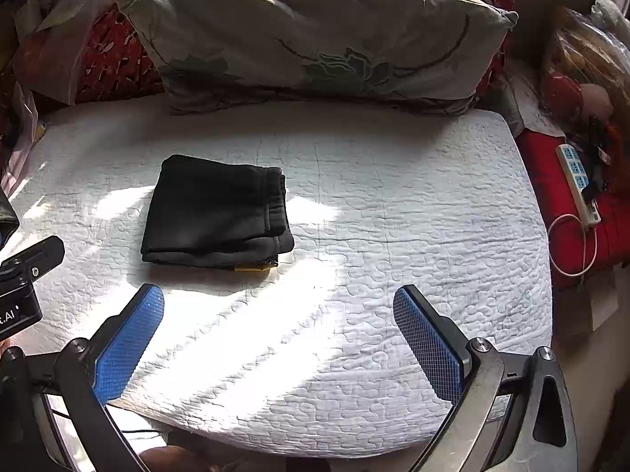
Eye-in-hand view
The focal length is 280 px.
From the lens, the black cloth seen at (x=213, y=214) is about 321 mm away.
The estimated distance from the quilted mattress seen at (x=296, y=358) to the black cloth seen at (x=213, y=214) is 206 mm.
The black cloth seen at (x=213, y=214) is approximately 130 mm in width.
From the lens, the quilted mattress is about 308 mm away.
